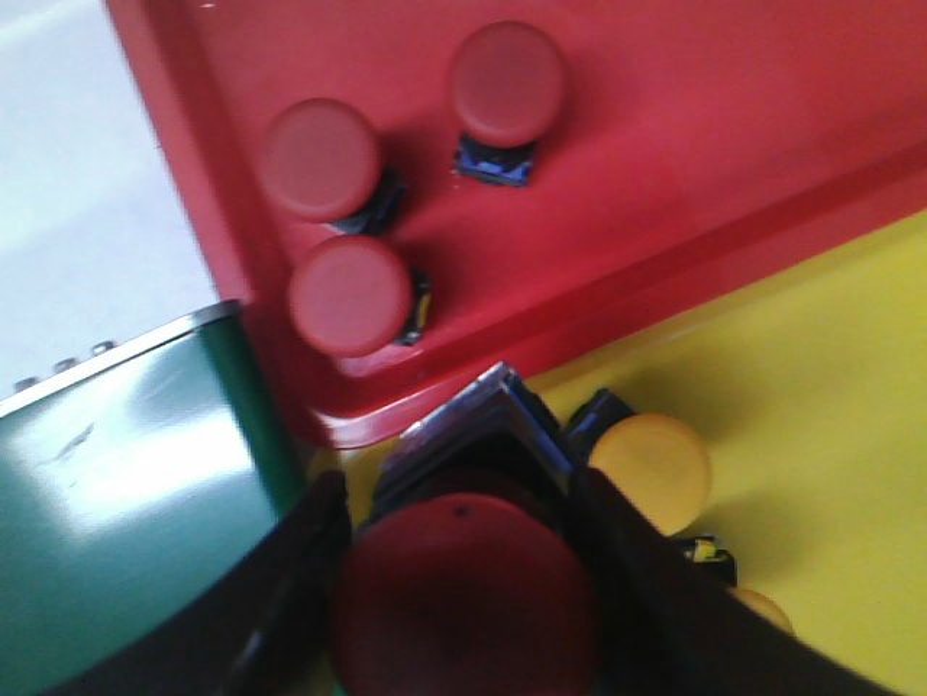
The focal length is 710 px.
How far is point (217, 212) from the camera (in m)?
0.270
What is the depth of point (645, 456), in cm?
22.3
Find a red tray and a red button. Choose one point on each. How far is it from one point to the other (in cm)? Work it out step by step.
Red tray: pixel (732, 138), depth ~ 29.5 cm
Red button: pixel (507, 71), depth ~ 22.4 cm
Difference in the image plane ~ 9.7 cm
Depth difference = 29.5 - 22.4 = 7.1 cm
Total distance = sqrt(difference in the image plane**2 + depth difference**2) = sqrt(9.7**2 + 7.1**2) = 12.0 cm
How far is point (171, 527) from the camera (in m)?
0.231
